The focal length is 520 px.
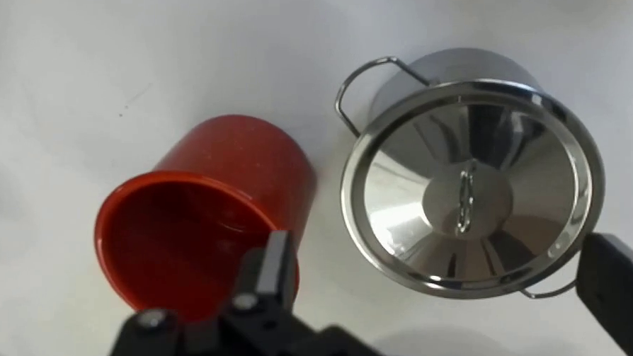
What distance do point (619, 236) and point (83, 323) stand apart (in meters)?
0.362

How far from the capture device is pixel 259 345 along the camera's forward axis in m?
0.102

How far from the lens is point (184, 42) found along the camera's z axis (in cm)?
26.8

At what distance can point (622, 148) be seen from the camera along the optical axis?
252 millimetres

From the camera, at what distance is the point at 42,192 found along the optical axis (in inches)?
13.12

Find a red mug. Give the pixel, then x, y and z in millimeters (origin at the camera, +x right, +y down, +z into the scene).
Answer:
(241, 148), at (-35, -14, 245)

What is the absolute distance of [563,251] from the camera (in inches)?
8.00

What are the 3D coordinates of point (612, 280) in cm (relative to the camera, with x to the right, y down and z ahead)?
(8.1, 2.8, 13.8)

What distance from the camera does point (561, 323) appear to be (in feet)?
1.017

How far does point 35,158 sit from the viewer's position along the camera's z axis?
32.2 centimetres

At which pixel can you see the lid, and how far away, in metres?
(493,197), 0.202 metres

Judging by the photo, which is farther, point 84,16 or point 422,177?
point 84,16

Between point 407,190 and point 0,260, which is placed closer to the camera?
point 407,190

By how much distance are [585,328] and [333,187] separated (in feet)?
0.582

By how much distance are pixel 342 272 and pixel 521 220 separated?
141 mm

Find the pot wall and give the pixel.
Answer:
[467,64]

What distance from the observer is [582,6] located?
0.740ft

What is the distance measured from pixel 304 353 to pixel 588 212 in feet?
0.492

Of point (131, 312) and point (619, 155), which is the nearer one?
point (619, 155)

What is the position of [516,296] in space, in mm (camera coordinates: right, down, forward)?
(120, 71, 306)
